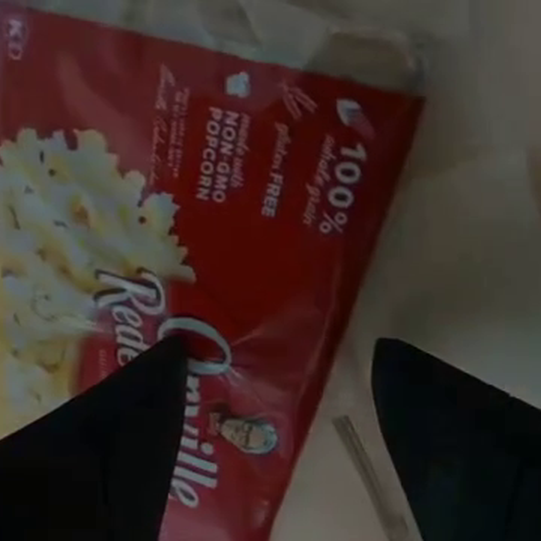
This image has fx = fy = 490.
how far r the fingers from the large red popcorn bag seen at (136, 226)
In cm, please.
4.5
